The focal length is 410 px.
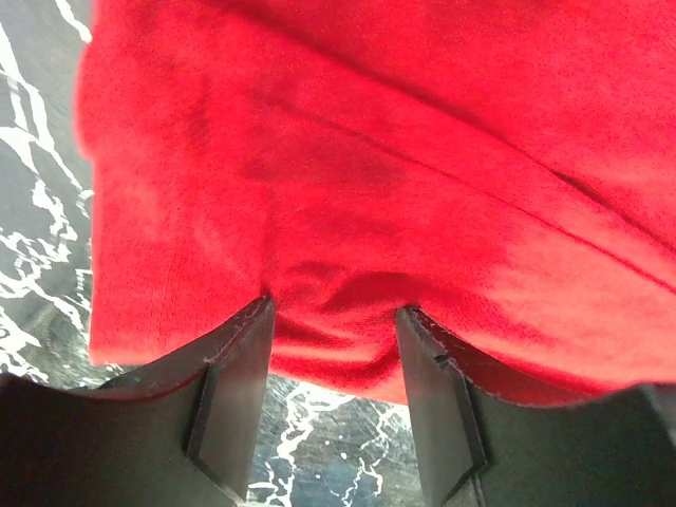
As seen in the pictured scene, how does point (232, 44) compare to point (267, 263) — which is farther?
point (267, 263)

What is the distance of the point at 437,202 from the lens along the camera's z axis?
4.87 inches

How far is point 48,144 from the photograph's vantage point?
0.122 metres

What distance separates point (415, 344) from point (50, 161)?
0.405 feet

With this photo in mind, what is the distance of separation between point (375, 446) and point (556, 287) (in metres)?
0.127

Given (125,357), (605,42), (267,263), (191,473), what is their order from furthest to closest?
(125,357), (267,263), (605,42), (191,473)

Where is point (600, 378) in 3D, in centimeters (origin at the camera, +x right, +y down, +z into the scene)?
(10.6, 4.9, 16.6)

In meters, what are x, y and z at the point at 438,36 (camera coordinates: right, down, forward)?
(0.024, -0.054, 0.100)

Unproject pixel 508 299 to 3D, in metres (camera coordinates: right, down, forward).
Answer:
(0.058, 0.014, 0.140)

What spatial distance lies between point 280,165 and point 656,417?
10.4 centimetres

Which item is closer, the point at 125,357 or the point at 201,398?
the point at 201,398

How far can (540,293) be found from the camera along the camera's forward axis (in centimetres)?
13.9

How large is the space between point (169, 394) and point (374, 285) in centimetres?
8.7

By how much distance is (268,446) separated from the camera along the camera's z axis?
0.221 metres

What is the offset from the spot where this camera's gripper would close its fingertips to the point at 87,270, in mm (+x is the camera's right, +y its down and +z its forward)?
(-92, -14, 3)

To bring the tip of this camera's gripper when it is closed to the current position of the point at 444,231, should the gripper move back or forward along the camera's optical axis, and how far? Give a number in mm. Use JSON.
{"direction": "back", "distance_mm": 20}

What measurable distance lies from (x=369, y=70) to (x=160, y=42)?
0.053 meters

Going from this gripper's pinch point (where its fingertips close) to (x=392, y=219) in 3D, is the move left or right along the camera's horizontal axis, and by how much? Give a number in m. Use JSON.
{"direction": "right", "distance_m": 0.018}

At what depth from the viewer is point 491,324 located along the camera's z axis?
5.75 inches

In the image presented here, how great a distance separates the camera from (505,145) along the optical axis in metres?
0.113

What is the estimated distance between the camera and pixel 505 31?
9.8 centimetres

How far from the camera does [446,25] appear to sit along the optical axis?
0.322ft

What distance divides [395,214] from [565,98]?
2.15 inches

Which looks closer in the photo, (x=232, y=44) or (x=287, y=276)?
(x=232, y=44)

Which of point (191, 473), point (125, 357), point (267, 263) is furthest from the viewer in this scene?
point (125, 357)

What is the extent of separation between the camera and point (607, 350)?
0.155 m

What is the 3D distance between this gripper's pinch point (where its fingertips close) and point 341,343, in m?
0.013
